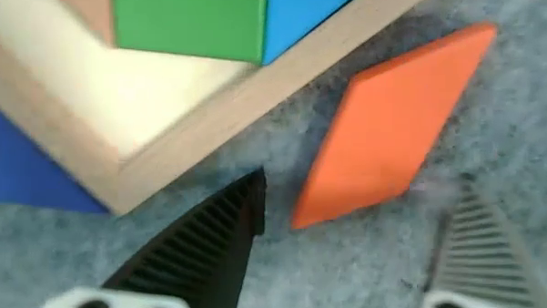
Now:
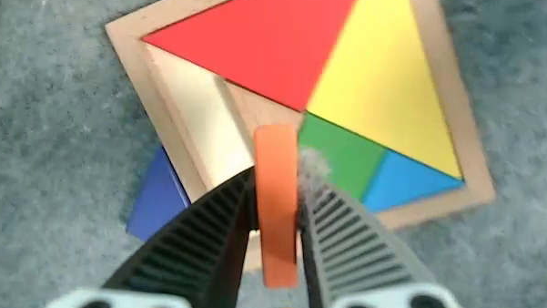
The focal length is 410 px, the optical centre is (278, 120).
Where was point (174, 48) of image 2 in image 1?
out of view
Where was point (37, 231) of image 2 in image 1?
out of view
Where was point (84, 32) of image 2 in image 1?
out of view
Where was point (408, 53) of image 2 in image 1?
out of view
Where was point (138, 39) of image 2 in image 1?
out of view
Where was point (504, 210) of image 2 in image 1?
out of view
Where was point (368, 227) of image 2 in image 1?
on the gripper
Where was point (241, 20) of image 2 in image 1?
out of view
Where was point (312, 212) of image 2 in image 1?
on the gripper
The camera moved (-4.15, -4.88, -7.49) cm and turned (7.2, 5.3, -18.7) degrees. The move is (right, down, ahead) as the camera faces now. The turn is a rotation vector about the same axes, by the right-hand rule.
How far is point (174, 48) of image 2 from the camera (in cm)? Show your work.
Match in image 1: out of view, so can't triangulate
Estimated depth ≈ 16.3 cm
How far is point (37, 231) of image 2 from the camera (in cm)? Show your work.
Match in image 1: out of view, so can't triangulate
Estimated depth ≈ 20.1 cm
